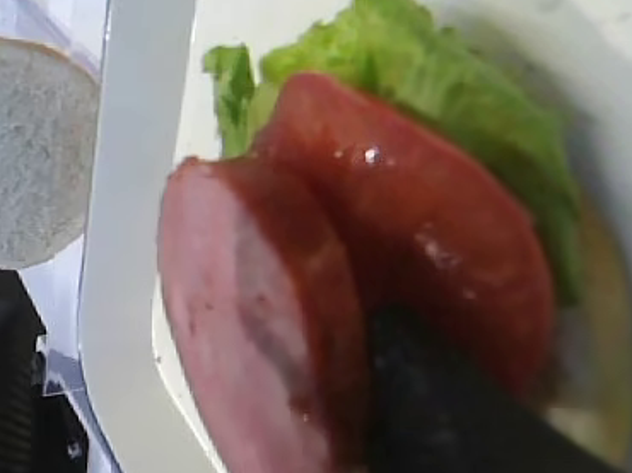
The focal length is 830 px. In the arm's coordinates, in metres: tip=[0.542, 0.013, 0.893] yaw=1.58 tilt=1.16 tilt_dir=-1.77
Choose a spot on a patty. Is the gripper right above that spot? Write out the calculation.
Patty: pixel (262, 342)
Where the gripper would land: (256, 355)
Gap right in the picture ≈ 0.002 m
Gap up in the picture ≈ 0.003 m
Picture right, in the arm's axes = (cos(yaw), sin(yaw)) = (cos(1.58), sin(1.58)) = (-0.009, 1.000)
Picture up, in the arm's axes = (-sin(yaw), cos(yaw)) = (-1.000, -0.009)
Move = gap right · picture right + gap up · picture up = 0.002 · (-0.009, 1.000) + 0.003 · (-1.000, -0.009) = (-0.003, 0.002) m
Target = tip + move = (0.542, 0.013) + (-0.003, 0.002) = (0.539, 0.015) m
Distance to move = √((-0.003)² + 0.002²) = 0.004 m
Lined up (within 0.02 m)? 0.004 < 0.02, so yes
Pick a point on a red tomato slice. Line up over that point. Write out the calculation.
Red tomato slice: pixel (426, 214)
Where the gripper would land: (256, 355)
Gap right in the picture ≈ 0.008 m
Gap up in the picture ≈ 0.022 m
Picture right, in the arm's axes = (cos(yaw), sin(yaw)) = (cos(1.58), sin(1.58)) = (-0.009, 1.000)
Picture up, in the arm's axes = (-sin(yaw), cos(yaw)) = (-1.000, -0.009)
Move = gap right · picture right + gap up · picture up = 0.008 · (-0.009, 1.000) + 0.022 · (-1.000, -0.009) = (-0.022, 0.008) m
Target = tip + move = (0.542, 0.013) + (-0.022, 0.008) = (0.520, 0.021) m
Distance to move = √((-0.022)² + 0.008²) = 0.023 m
Lined up before moving (within 0.02 m)? 0.023 ≥ 0.02, so no
